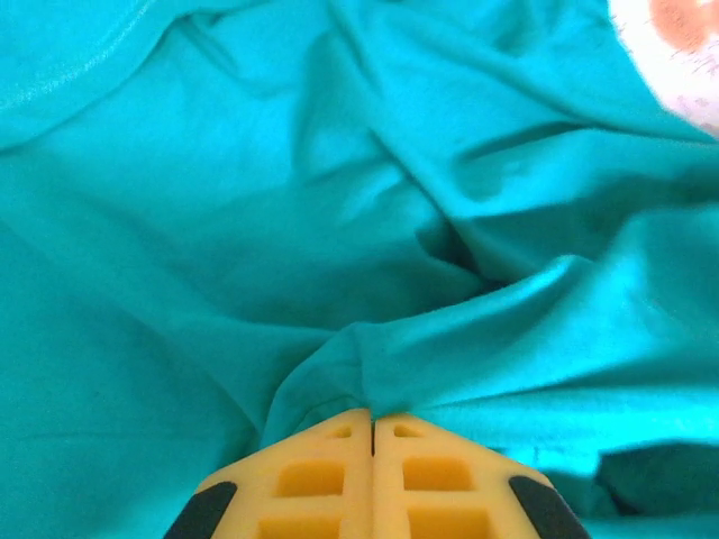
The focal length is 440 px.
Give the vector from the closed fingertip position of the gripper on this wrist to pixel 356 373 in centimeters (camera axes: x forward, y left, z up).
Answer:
(1.2, 0.3, 1.0)

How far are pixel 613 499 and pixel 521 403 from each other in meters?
0.050

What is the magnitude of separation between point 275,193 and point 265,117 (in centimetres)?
3.1

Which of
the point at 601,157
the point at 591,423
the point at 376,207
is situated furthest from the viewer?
the point at 601,157

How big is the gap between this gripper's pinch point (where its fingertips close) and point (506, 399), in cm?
3.1

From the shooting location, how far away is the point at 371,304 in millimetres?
138

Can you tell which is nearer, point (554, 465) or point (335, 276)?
point (554, 465)

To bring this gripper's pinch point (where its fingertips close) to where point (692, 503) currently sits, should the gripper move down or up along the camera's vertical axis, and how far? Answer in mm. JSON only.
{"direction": "down", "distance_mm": 25}

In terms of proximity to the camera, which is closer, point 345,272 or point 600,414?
point 600,414

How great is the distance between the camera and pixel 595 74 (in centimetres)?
19.8

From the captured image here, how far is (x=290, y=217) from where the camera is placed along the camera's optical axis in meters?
0.153

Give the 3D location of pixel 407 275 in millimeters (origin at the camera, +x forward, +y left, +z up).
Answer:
(140, -14, -2)

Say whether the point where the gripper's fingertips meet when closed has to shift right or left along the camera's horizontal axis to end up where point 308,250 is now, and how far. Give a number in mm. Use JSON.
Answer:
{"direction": "left", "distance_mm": 20}

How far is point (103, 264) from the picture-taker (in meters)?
0.137

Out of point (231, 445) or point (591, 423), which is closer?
point (591, 423)

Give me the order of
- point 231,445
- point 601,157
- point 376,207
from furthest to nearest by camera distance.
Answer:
point 601,157 → point 376,207 → point 231,445

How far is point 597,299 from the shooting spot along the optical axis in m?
0.116

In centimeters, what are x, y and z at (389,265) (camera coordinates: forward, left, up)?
(14.0, -0.8, 0.1)

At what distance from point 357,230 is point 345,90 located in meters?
0.059

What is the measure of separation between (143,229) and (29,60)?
6.8cm

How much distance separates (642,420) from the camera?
0.322ft

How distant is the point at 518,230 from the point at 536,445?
0.079 metres

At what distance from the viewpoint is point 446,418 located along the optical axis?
93mm

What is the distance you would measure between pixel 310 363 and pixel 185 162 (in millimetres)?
93

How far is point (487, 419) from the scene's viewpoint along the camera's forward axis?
0.309 feet

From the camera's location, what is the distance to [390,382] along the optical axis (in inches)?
3.78

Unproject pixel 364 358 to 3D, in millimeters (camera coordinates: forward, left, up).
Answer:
(104, 0, -21)
